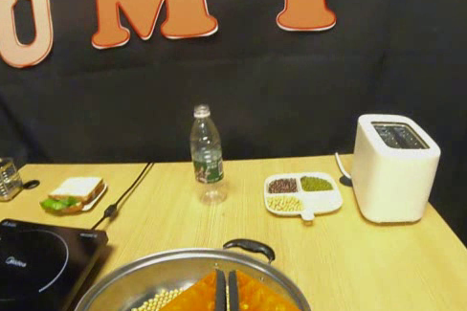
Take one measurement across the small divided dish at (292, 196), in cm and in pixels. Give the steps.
True size: about 15.1 cm
Edges: (264, 196), (341, 196)
Apparent size = 341 - 264 = 77 px
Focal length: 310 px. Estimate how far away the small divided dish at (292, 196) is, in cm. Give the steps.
Depth = focal length * true size / apparent size = 310 * 15.1 / 77 = 60.8 cm
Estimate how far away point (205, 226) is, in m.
0.539
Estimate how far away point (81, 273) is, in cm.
36.9
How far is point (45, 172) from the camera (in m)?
0.808
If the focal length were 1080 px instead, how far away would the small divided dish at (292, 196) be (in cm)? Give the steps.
Depth = focal length * true size / apparent size = 1080 * 15.1 / 77 = 211.8 cm
